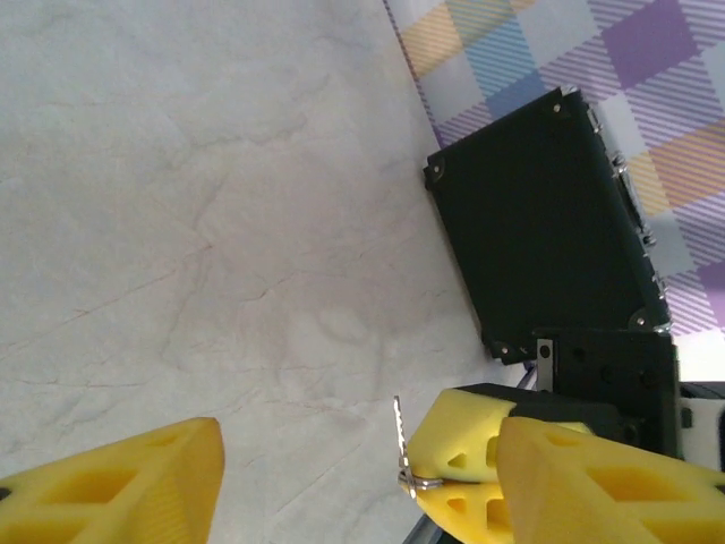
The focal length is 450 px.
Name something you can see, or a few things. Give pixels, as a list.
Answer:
- key (399, 436)

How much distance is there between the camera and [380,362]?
1.394 ft

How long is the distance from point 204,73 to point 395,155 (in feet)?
0.912

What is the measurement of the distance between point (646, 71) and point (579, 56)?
0.090 meters

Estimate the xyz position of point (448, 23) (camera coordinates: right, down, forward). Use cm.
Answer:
(15.1, -40.9, 72.2)

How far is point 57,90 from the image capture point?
26.8 centimetres

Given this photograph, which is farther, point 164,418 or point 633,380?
point 164,418

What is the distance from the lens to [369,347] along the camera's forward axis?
42.0 cm

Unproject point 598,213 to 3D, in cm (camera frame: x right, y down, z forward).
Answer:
(26.5, -6.5, 48.3)

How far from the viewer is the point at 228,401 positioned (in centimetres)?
29.2

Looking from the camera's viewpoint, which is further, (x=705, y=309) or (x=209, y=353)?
(x=705, y=309)

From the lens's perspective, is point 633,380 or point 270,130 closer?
point 633,380

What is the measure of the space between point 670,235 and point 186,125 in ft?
2.057

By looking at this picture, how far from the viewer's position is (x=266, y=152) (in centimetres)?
39.4

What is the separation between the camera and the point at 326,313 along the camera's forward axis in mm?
390

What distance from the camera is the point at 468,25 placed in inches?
27.75

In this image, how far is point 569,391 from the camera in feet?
0.603

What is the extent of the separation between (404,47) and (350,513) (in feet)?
2.388
